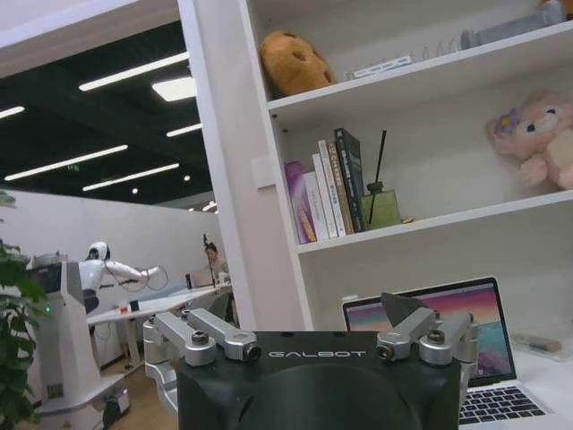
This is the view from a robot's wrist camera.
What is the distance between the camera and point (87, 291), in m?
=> 2.798 metres.
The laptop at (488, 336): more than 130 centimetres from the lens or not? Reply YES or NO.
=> NO.
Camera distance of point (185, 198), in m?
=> 6.262 metres.
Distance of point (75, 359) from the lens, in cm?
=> 245.0 centimetres.
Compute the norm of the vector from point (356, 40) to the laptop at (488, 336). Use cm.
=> 85.7 centimetres.
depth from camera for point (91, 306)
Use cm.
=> 279.1 centimetres.
